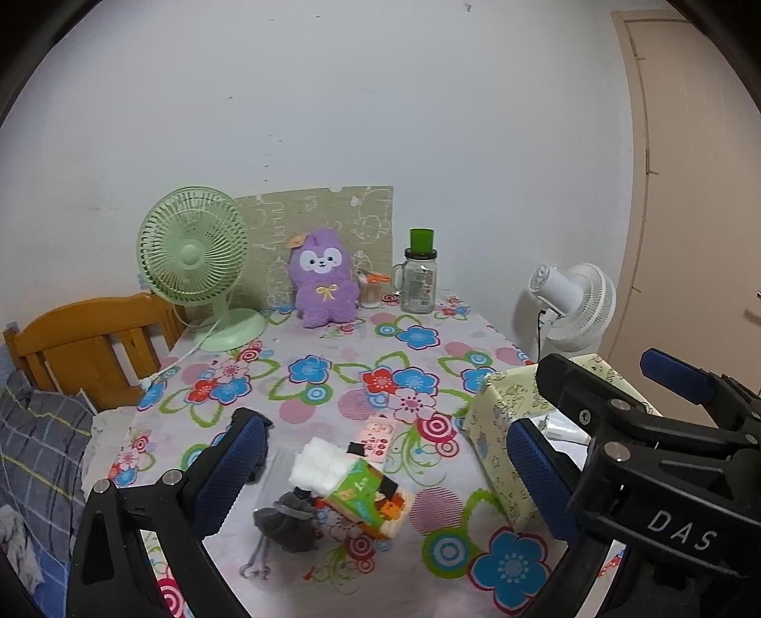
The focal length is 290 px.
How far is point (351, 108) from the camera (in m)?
0.53
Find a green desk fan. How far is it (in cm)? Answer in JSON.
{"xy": [195, 256], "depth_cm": 39.1}
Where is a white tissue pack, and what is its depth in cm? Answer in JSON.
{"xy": [316, 468], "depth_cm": 27.2}
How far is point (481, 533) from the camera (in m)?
0.23
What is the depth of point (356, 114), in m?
0.54
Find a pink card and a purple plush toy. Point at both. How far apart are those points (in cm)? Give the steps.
Pink card: pixel (378, 439), depth ≈ 32.2 cm
Purple plush toy: pixel (324, 280), depth ≈ 58.8 cm
Difference across the image ≈ 25.8 cm
Depth difference = 58.8 − 32.2 = 26.6 cm
Straight-line distance = √(difference across the image² + depth difference²) = √(25.8² + 26.6²) = 37.1 cm
